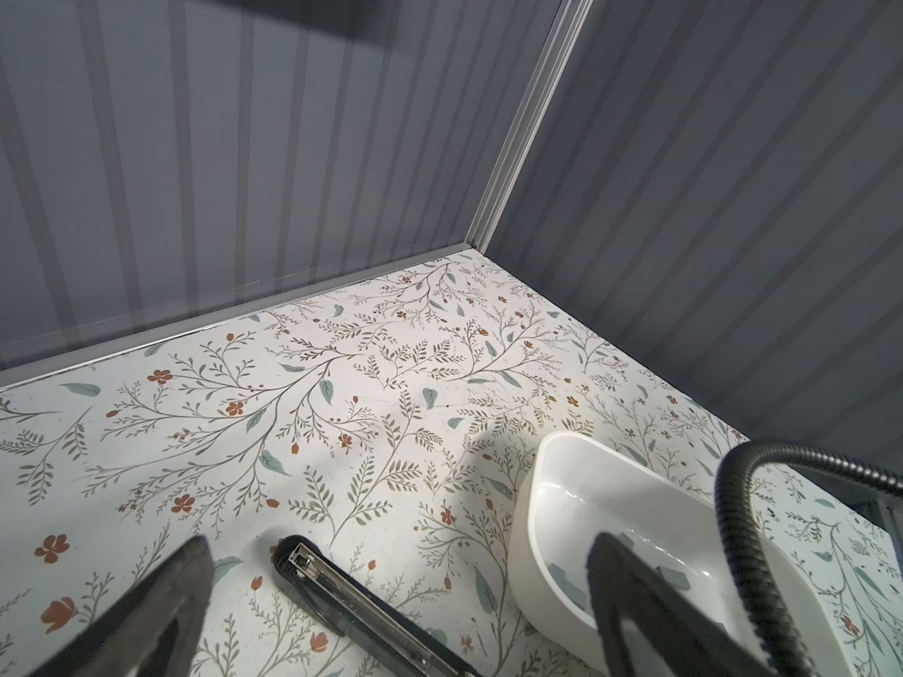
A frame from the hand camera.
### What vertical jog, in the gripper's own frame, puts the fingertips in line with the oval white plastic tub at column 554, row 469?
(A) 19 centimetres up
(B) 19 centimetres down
B

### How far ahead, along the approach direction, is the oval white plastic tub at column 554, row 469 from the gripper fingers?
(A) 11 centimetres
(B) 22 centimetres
B

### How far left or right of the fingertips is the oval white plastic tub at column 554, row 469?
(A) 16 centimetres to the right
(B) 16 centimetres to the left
A

